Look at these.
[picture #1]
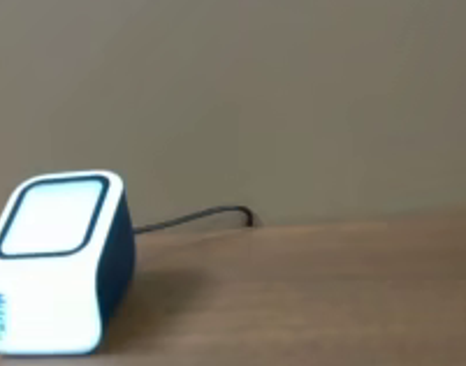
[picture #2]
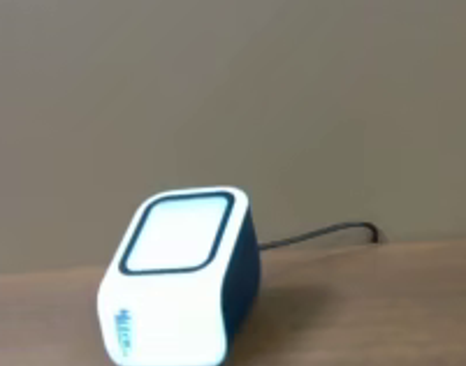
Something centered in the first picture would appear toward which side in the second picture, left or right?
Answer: Right.
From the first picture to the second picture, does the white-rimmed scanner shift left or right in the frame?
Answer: Right.
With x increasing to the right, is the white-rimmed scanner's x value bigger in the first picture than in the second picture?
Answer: No.
